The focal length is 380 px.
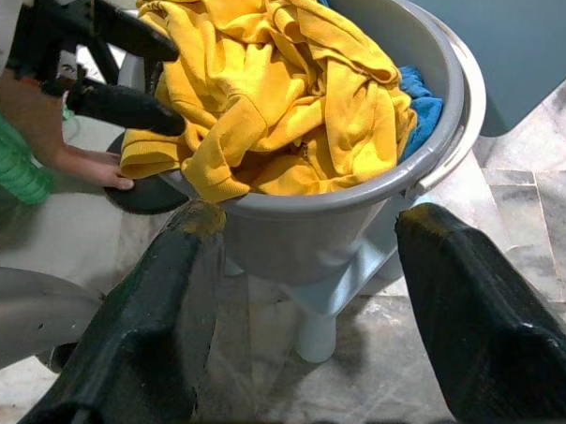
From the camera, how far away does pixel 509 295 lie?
0.203 ft

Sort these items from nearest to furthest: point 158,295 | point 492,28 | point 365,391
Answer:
1. point 158,295
2. point 492,28
3. point 365,391

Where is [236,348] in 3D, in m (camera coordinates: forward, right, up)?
(0.805, -0.098, -0.290)

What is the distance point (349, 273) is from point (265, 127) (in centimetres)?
35.1

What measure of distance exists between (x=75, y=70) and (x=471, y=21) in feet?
1.321

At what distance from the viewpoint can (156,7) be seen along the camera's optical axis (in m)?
0.365

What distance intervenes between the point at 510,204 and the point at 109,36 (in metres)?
0.972

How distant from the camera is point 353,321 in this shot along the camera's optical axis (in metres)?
0.824

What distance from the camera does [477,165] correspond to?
1.007m

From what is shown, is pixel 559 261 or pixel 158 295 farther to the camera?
pixel 559 261

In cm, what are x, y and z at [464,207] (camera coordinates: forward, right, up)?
(95.0, 45.4, 1.1)

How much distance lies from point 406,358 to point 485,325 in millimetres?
810

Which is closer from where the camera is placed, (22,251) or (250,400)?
(250,400)

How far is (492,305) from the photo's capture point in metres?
0.061

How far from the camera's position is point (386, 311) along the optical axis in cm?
83.4

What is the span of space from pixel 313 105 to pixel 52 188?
3.050 feet

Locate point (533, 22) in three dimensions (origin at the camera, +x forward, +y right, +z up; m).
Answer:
(0.376, 0.249, 0.188)

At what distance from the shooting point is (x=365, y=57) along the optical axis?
0.331m

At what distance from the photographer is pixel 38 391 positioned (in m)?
0.795

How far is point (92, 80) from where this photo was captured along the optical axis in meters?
0.227

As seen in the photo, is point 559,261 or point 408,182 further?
point 559,261

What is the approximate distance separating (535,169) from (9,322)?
1.139 m

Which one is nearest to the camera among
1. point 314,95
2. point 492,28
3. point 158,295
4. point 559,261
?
point 158,295
